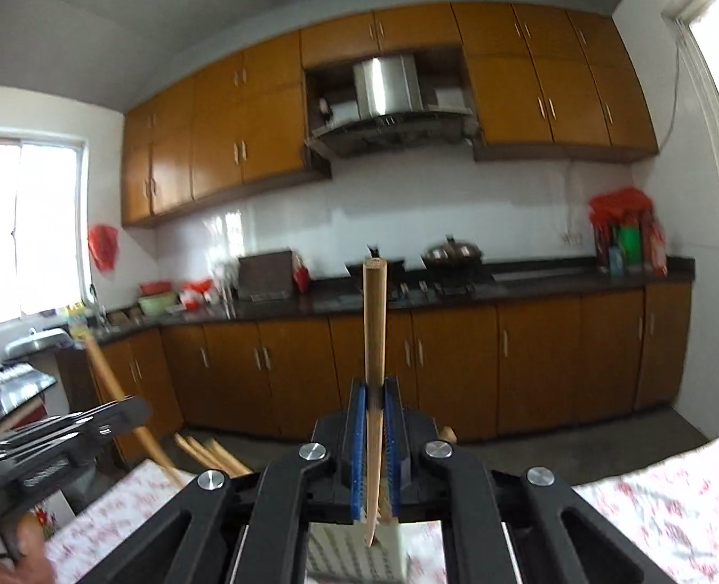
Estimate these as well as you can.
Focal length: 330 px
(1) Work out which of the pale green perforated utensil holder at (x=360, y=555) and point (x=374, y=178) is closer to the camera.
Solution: pale green perforated utensil holder at (x=360, y=555)
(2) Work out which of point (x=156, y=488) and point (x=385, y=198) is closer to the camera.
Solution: point (x=156, y=488)
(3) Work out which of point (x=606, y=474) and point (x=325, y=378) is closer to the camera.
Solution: point (x=606, y=474)
